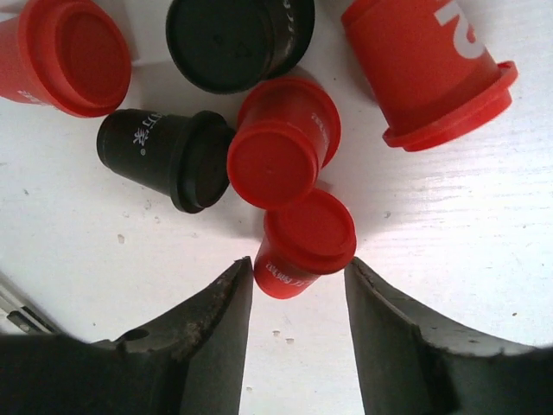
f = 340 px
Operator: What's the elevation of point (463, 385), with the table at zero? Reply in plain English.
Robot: Its height is 3.5 in.
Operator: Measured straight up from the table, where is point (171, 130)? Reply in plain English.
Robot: Its height is 0.9 in.
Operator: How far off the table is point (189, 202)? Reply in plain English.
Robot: Its height is 1.2 in.
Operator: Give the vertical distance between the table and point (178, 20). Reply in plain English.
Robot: Its height is 1.6 in.
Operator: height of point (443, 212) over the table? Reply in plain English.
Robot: It's 0.0 in up.
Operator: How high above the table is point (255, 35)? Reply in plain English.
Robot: It's 1.6 in up.
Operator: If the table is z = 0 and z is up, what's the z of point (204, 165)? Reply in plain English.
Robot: Its height is 1.1 in.
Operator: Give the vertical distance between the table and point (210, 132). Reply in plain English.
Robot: Its height is 0.8 in.
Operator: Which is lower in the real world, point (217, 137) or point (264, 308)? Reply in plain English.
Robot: Point (264, 308) is lower.
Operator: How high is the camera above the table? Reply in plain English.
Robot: It's 4.7 in up.
